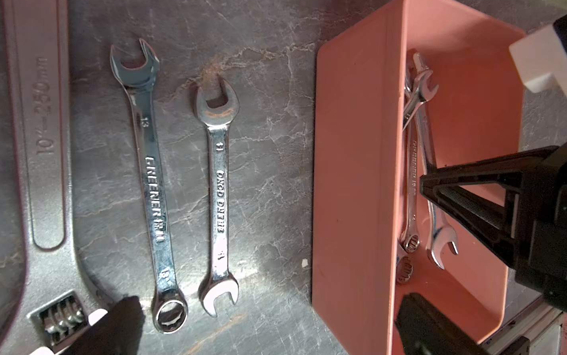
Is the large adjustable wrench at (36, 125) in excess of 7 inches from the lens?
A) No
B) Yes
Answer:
A
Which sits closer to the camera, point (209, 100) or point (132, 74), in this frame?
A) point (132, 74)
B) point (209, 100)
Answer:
A
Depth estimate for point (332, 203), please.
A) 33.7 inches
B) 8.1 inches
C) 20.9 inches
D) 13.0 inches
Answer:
B
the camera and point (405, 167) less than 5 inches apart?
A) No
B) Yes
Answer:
A
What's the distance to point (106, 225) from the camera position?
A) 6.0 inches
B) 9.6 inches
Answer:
A
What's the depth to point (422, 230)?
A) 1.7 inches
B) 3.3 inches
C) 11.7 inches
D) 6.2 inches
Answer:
C
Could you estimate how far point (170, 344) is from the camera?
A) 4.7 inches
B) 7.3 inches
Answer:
B
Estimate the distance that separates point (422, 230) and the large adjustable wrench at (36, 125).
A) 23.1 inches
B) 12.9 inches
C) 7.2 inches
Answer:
B
